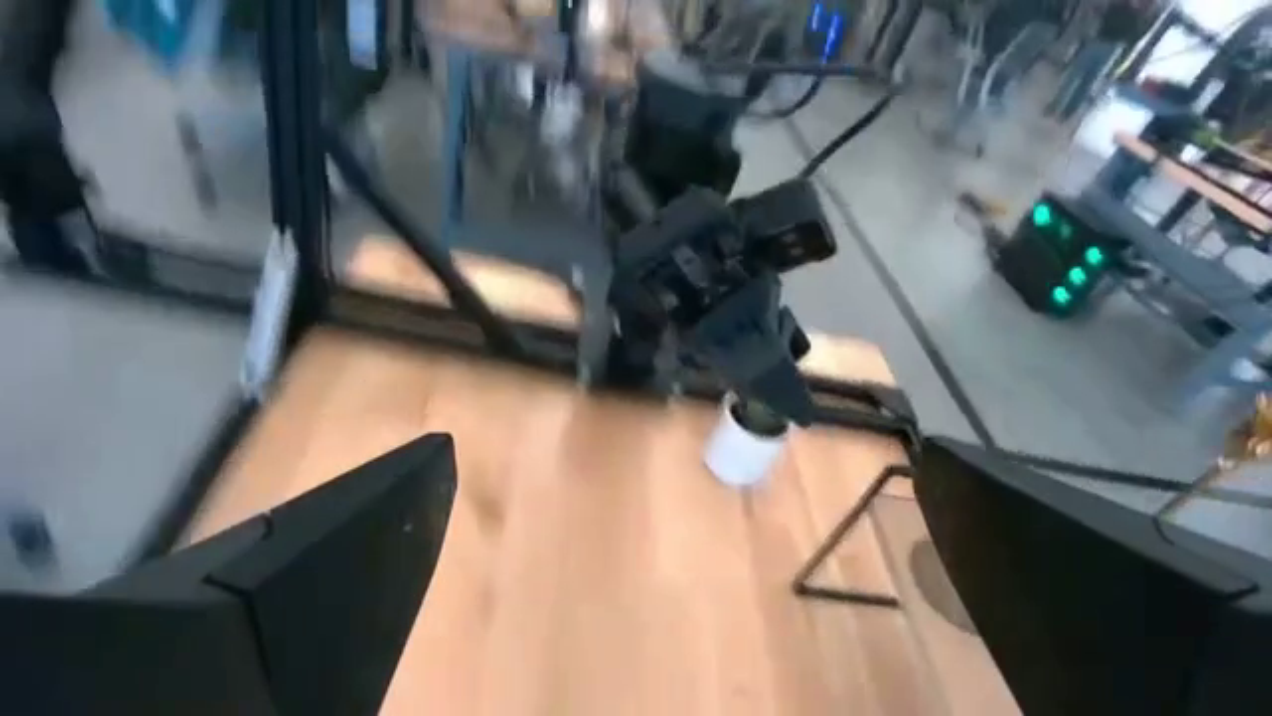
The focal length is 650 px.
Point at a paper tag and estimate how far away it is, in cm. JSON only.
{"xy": [275, 291], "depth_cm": 61.6}
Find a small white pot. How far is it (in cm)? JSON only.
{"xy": [744, 454], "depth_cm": 65.8}
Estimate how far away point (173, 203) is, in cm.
208.4
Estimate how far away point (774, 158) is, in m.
3.902
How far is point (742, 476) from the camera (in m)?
0.678
